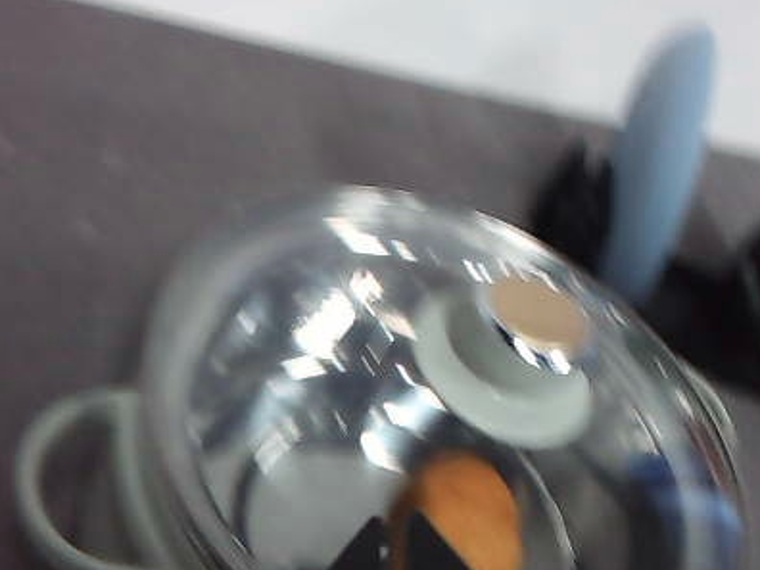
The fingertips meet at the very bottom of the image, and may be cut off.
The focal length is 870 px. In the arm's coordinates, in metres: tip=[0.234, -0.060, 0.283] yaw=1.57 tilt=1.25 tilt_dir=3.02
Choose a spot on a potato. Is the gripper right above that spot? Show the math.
Potato: at (465, 519)
Going straight down, the gripper lands: below the image
Error right in the image ≈ 0.083 m
Error up in the image ≈ 0.139 m
Image right, in the arm's axes = (cos(yaw), sin(yaw)) = (cos(1.57), sin(1.57)) = (0.001, 1.000)
Image up, in the arm's axes = (-sin(yaw), cos(yaw)) = (-1.000, 0.001)
Move = error right × image right + error up × image up = 0.083 × (0.001, 1.000) + 0.139 × (-1.000, 0.001) = (-0.139, 0.083) m
Target = tip + move = (0.234, -0.060) + (-0.139, 0.083) = (0.095, 0.023) m
Distance to move = √((-0.139)² + 0.083²) = 0.162 m
Lined up (within 0.02 m)? 0.162 ≥ 0.02, so no
